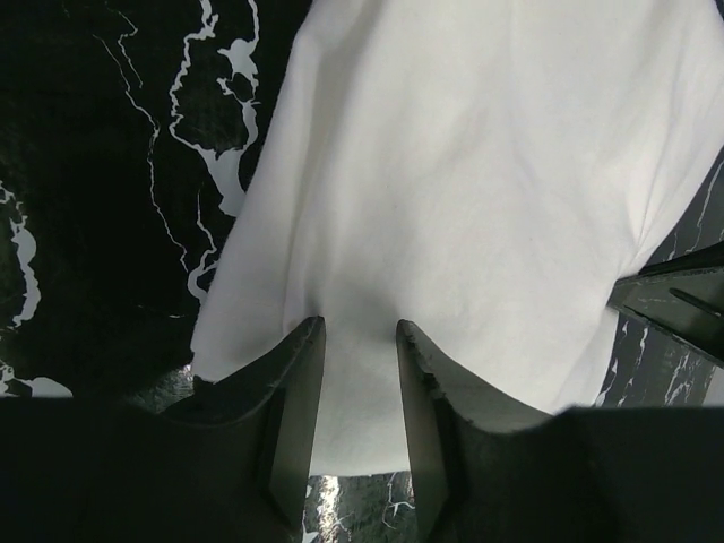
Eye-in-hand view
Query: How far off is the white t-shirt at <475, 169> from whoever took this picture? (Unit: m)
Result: Around 0.169 m.
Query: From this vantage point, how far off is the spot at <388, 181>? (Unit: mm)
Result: Around 149 mm.
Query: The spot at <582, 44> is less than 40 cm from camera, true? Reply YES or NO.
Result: YES.
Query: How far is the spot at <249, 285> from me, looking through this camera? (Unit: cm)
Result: Around 13.5 cm.
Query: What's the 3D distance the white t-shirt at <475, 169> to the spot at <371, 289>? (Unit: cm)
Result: Around 6.2 cm.
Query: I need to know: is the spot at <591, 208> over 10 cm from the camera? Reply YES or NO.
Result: YES.
